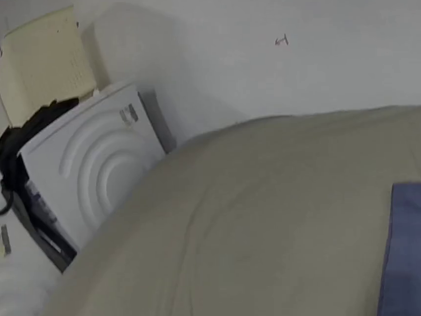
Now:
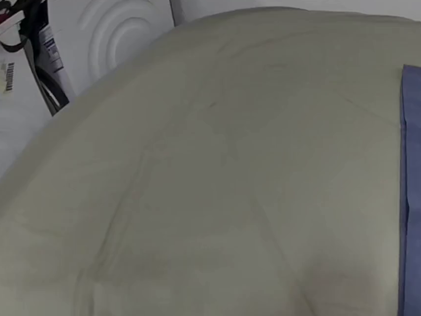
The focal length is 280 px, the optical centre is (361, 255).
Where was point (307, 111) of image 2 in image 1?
out of view
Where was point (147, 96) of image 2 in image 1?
[133, 295]
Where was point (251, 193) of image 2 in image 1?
out of view
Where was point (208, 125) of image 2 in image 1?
out of view
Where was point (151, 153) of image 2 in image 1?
out of view
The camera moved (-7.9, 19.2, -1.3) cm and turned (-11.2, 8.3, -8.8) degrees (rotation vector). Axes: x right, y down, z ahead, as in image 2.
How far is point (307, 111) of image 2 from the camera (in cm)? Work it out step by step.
In image 1: out of view, so can't triangulate
Depth: about 28.0 cm
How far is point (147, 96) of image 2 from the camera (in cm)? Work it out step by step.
In image 1: (133, 295)
Lens distortion: too large to triangulate
Depth: about 31.0 cm
